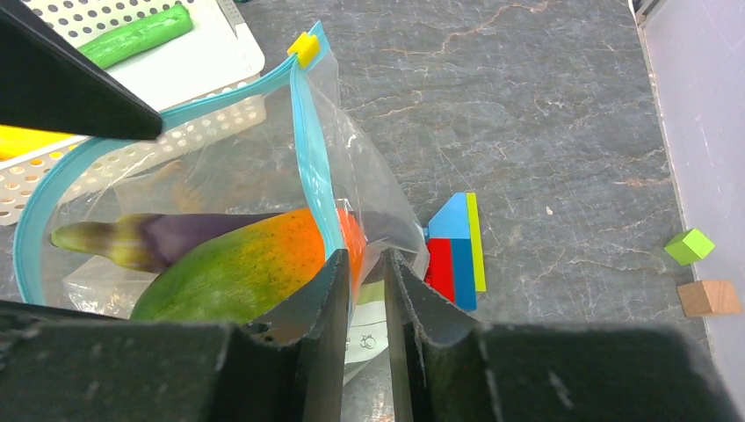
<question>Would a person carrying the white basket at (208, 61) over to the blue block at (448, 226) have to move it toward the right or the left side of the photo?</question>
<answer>right</answer>
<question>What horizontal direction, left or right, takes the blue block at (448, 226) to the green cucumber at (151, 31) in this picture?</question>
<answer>left</answer>
